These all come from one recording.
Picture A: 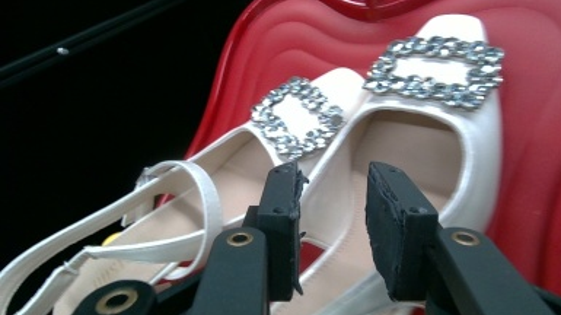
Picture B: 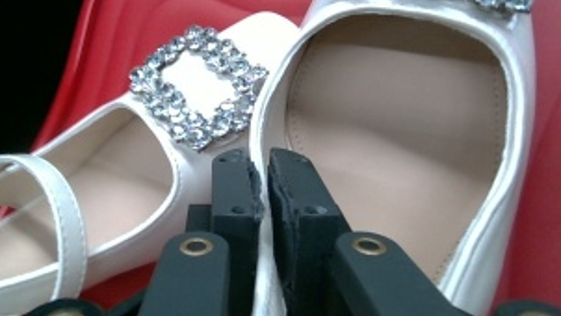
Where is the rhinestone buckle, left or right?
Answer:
left
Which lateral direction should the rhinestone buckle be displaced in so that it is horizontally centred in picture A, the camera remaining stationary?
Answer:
left
